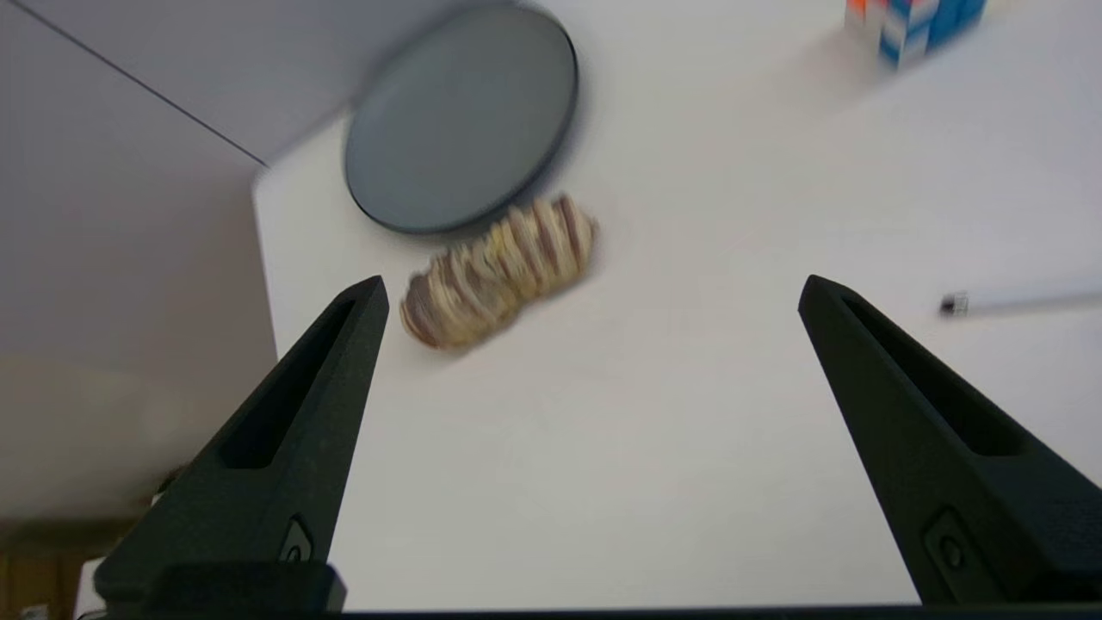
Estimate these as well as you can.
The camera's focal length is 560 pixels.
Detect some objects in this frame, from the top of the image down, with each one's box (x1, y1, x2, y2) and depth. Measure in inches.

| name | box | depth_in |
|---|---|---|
| gray plate | [345, 5, 578, 232] | 18.8 |
| striped bread roll | [399, 195, 597, 349] | 14.9 |
| white marker | [939, 279, 1102, 317] | 11.7 |

